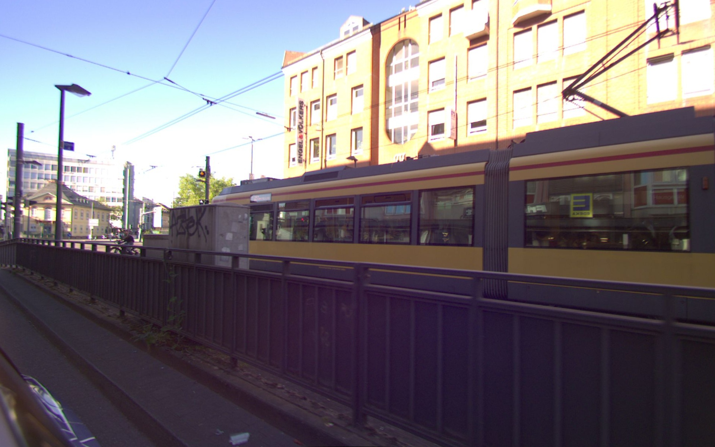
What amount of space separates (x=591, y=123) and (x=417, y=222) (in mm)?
3786

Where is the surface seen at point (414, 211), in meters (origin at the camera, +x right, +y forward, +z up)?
(1.44, 8.58, 0.24)

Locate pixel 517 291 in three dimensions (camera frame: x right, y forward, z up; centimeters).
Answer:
(310, 695, -126)

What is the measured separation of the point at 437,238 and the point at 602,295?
326 cm

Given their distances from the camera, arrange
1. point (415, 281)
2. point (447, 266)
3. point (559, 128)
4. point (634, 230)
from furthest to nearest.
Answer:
point (415, 281)
point (447, 266)
point (559, 128)
point (634, 230)

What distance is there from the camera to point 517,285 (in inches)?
275

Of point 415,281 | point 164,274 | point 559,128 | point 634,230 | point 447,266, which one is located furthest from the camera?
point 164,274

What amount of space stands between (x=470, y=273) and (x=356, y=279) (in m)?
3.10

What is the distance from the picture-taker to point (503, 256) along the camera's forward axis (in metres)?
7.28

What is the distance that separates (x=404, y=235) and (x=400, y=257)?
2.04 ft

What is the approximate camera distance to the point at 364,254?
31.2 feet

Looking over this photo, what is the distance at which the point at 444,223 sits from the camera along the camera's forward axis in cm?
815

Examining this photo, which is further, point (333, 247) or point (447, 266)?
point (333, 247)

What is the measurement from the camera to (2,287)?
894 cm

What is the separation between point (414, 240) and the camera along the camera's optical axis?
28.0 ft

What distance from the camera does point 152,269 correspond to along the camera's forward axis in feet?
54.0

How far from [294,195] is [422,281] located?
511 centimetres

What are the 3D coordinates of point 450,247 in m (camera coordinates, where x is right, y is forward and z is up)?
(2.13, 7.99, -0.53)

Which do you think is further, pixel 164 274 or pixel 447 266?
pixel 164 274

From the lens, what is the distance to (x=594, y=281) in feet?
20.2

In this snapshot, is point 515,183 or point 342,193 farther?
point 342,193

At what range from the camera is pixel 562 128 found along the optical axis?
6935 millimetres

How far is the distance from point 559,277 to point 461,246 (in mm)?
1899
